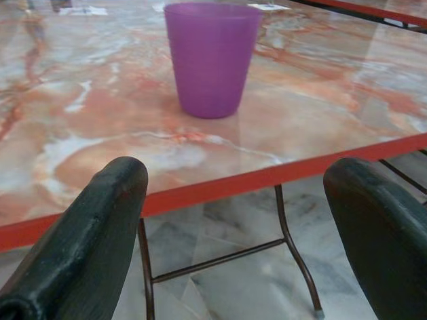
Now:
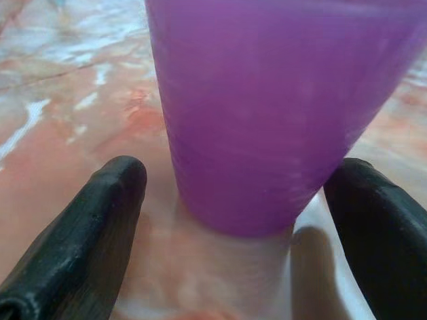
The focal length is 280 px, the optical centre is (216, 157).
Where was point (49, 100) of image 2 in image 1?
[90, 80]
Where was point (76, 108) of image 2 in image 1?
[107, 82]
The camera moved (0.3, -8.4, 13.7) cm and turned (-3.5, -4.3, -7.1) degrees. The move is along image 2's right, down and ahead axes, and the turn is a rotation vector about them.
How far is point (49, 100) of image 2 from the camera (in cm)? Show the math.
In image 1: (90, 80)
Lens distortion: small
With the camera's turn undone = (90, 80) rotated by (3.5, 4.3, 7.1) degrees = (123, 50)
Disparity in x = 123 - 49 = 74 px
Pixels from centre = 123 - 216 = -93 px
Depth = (focal length × move right - pixels from centre × move ahead) / disparity = (280 × 0.3 - (-93) × 13.7) / 74 = (84 - (-1274.1)) / 74 = 1358.1 / 74 = 18.4 cm
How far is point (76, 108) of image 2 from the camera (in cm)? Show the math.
In image 1: (107, 82)
Lens distortion: small
With the camera's turn undone = (107, 82) rotated by (3.5, 4.3, 7.1) degrees = (140, 54)
Disparity in x = 140 - 76 = 64 px
Pixels from centre = 140 - 216 = -76 px
Depth = (focal length × move right - pixels from centre × move ahead) / disparity = (280 × 0.3 - (-76) × 13.7) / 64 = (84 - (-1041.2)) / 64 = 1125.2 / 64 = 17.6 cm
